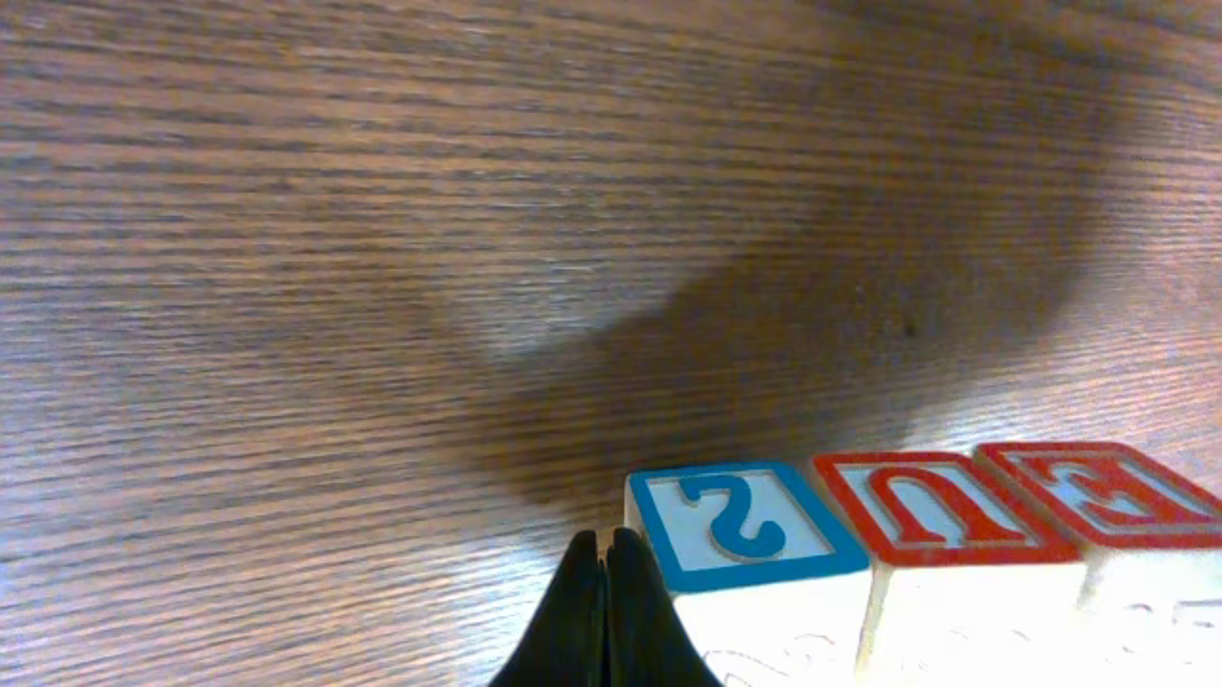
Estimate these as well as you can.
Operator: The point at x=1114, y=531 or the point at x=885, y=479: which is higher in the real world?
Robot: the point at x=1114, y=531
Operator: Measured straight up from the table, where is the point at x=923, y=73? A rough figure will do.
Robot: 0 inches
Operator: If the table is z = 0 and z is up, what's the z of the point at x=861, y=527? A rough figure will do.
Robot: 1 inch
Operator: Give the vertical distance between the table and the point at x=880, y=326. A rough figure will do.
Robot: 0 inches
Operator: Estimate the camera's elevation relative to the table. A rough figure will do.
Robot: 3 inches
